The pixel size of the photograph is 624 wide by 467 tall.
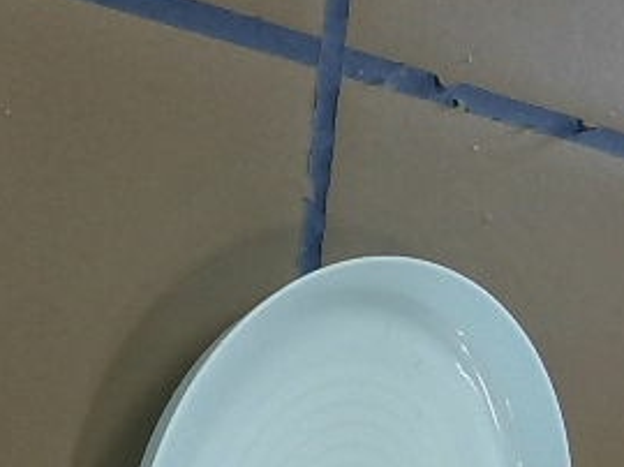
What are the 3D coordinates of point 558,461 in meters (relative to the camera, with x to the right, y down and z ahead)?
(0.090, 0.084, 0.399)

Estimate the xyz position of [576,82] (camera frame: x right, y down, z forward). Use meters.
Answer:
(0.102, -0.059, 0.433)

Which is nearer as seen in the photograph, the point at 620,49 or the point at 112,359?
the point at 112,359

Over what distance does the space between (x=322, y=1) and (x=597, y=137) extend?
5.71 inches

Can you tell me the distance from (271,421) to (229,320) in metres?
0.04

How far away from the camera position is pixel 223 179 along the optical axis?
1.078ft

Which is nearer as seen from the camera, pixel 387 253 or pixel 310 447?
pixel 310 447

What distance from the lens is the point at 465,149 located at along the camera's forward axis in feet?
1.30

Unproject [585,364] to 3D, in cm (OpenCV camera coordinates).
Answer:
(10.8, 5.2, 43.7)

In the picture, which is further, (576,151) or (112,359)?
(576,151)

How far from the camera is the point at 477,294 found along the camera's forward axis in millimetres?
371

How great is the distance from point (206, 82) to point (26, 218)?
0.237ft

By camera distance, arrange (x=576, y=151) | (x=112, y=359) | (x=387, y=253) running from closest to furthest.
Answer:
(x=112, y=359)
(x=387, y=253)
(x=576, y=151)

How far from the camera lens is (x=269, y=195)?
34.0cm

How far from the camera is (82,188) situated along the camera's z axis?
29.8cm

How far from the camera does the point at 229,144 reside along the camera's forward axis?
1.084ft

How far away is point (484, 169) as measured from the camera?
401mm

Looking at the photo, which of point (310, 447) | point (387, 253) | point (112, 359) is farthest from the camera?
point (387, 253)

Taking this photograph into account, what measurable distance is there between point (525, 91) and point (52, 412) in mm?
221

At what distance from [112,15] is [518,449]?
21.5cm

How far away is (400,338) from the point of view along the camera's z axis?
1.204 feet

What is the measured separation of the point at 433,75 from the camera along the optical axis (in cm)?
38.5

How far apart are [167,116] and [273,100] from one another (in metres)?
0.04
